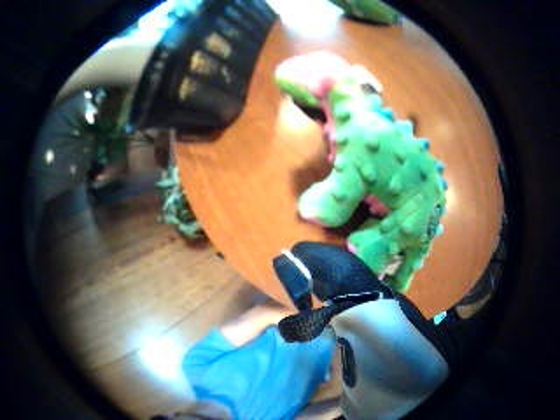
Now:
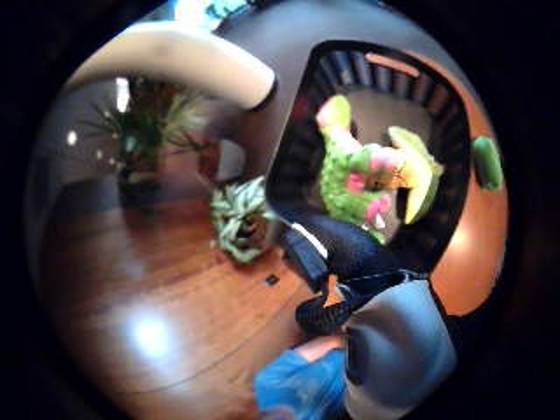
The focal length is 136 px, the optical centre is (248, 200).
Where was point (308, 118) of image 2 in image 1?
moved
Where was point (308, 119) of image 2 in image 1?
moved
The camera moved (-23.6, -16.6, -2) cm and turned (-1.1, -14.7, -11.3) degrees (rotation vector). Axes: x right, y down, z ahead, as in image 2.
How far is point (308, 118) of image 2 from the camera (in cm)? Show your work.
In image 1: it moved, so can't triangulate
Depth by eye: about 22.8 cm
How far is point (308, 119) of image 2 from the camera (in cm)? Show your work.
In image 1: it moved, so can't triangulate
Depth by eye: about 23.1 cm
